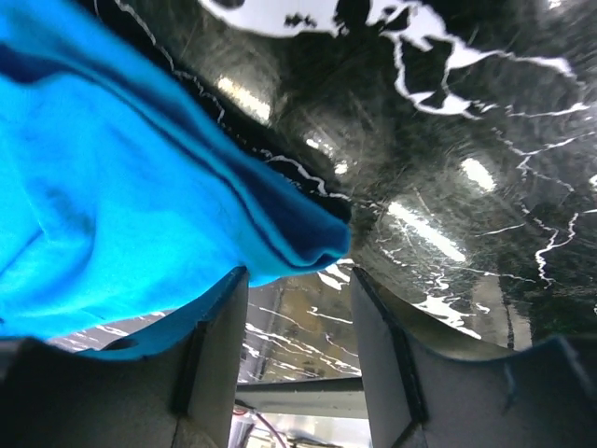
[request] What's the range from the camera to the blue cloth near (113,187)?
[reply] 12.8 centimeters.
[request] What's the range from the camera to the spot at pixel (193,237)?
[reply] 14.8 centimeters.
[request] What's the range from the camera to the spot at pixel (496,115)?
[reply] 8.6 centimeters.
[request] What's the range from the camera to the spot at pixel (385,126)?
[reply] 9.6 centimeters.
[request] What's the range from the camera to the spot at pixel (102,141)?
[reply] 11.1 centimeters.
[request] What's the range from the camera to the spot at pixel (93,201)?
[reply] 13.7 centimeters.
